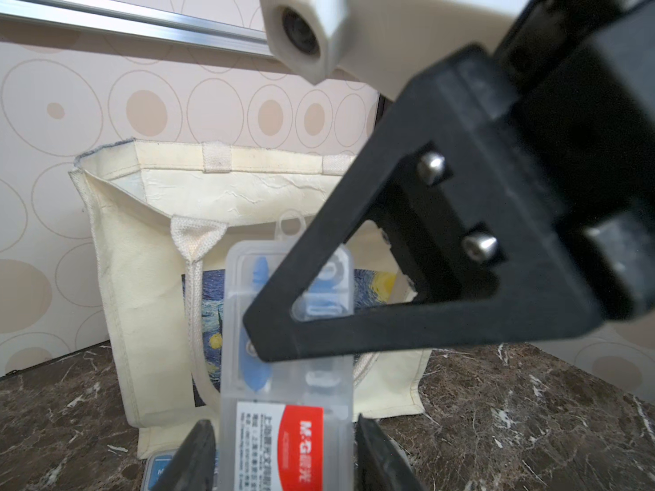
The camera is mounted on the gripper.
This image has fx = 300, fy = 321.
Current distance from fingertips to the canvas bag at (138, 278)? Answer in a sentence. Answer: Distance is 0.196m.
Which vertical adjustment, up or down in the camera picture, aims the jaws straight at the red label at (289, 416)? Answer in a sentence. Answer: Go up to aim at the red label.
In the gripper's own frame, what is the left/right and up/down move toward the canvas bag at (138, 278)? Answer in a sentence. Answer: The gripper should go 0.119m to the left and 0.031m down.
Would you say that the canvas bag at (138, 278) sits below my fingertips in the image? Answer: No.
